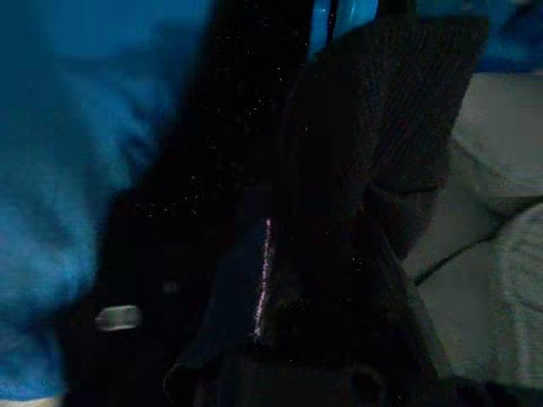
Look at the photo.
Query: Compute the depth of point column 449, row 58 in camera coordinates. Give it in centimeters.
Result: 6.4 centimeters
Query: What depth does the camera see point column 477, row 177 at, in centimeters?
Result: 33.7 centimeters
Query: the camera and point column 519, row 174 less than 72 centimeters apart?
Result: yep
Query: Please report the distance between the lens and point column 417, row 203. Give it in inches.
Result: 3.4 inches
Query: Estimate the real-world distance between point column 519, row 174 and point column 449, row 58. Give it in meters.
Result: 0.291 meters
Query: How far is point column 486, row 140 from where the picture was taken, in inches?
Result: 12.7 inches
